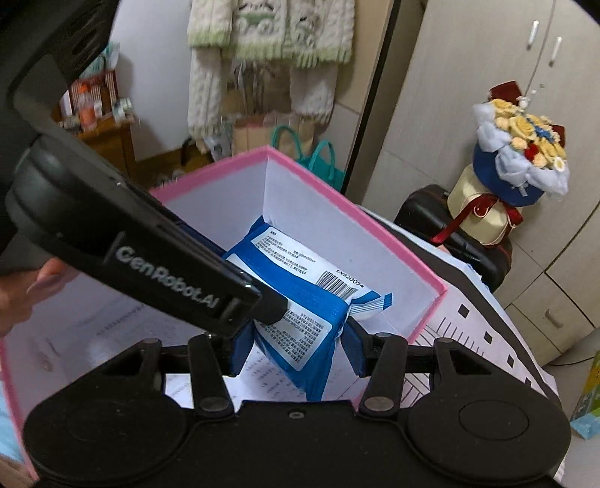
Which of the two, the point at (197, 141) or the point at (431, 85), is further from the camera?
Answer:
the point at (197, 141)
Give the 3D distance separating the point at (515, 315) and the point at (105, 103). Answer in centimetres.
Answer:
around 175.5 centimeters
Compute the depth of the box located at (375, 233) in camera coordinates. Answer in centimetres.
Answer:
around 21.2 centimeters
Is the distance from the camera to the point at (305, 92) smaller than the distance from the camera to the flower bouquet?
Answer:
no
